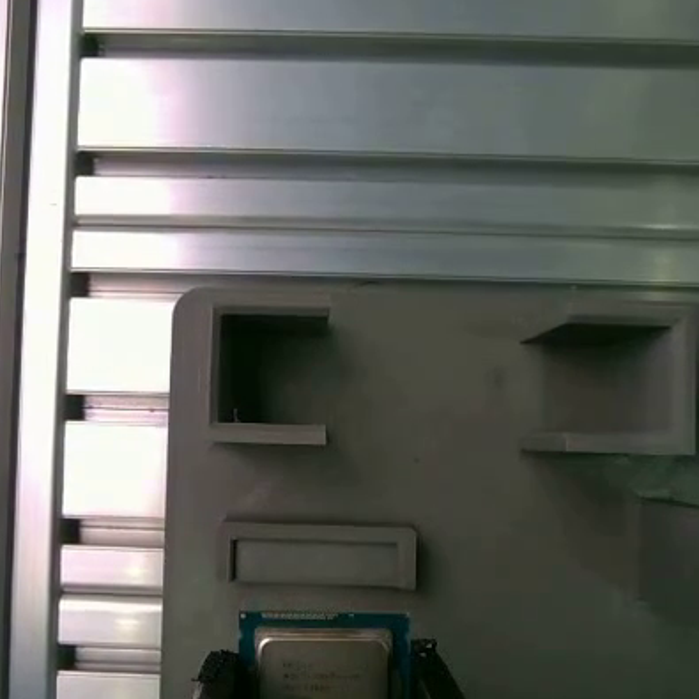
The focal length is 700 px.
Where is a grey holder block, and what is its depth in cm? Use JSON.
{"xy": [614, 363], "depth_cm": 20.7}
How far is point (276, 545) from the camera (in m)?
0.21
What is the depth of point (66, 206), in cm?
22.9
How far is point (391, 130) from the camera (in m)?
0.23
